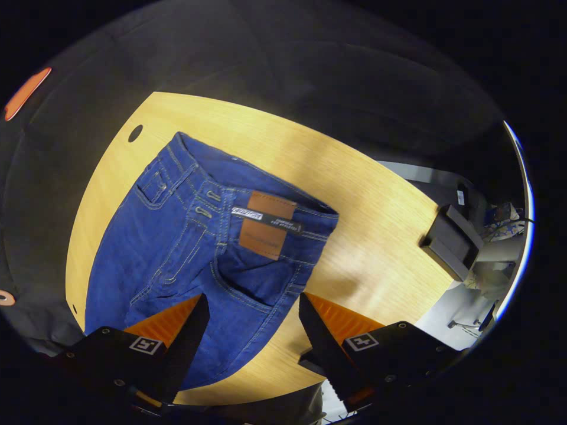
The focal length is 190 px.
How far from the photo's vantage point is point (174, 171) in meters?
0.24

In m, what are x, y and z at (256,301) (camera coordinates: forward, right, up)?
(0.164, -0.023, -0.098)

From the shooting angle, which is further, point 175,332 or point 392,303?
point 392,303

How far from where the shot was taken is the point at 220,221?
0.578 ft

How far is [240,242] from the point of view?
0.571 feet

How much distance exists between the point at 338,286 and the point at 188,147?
285 mm

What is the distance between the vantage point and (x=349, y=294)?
0.538 ft

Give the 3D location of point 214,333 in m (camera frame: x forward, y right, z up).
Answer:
(0.167, -0.072, -0.161)

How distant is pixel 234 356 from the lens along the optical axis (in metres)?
0.15

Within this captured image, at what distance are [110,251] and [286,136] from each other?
15.28 inches

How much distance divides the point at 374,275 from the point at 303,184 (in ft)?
0.43

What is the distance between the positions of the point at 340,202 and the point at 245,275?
12.6cm

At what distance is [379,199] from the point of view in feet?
0.59

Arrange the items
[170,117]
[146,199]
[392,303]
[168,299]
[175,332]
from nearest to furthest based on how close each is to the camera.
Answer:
1. [175,332]
2. [392,303]
3. [168,299]
4. [146,199]
5. [170,117]

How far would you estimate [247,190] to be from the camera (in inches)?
6.82

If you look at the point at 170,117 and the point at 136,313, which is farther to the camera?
the point at 170,117

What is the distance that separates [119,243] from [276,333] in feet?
1.01

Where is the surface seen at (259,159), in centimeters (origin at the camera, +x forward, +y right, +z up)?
(22.1, -2.7, 7.4)

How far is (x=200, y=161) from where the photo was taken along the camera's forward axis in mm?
230

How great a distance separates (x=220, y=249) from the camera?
7.11 inches

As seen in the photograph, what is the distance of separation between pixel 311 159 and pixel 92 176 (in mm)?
610

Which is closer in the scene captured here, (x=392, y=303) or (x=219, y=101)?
(x=392, y=303)

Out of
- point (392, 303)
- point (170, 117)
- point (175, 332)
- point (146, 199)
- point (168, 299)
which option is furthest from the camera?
point (170, 117)
